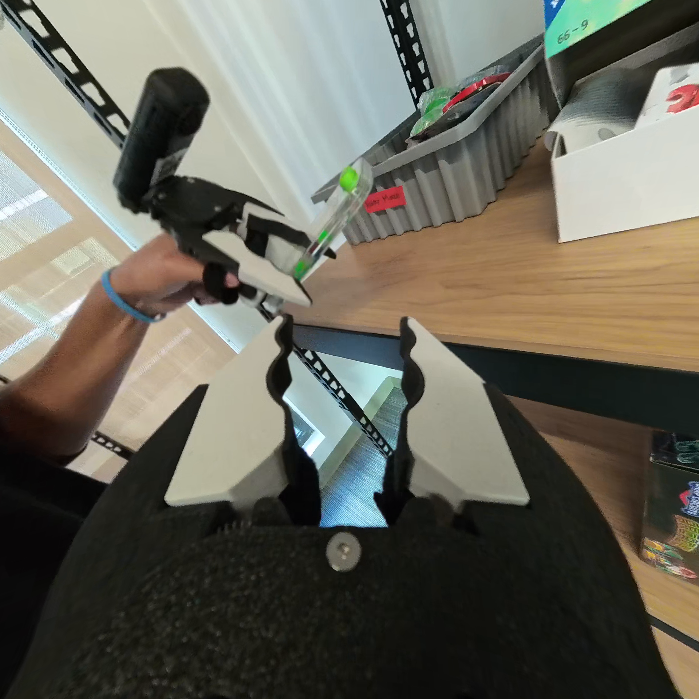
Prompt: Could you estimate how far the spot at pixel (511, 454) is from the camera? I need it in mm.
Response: about 70 millimetres

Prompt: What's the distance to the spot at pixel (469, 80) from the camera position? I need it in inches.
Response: about 19.9 inches

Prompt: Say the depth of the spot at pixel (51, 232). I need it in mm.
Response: about 910 millimetres

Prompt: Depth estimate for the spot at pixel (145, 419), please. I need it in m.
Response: about 1.072 metres

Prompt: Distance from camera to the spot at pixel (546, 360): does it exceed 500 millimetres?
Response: nope

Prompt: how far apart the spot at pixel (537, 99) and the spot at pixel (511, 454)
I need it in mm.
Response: about 556 millimetres

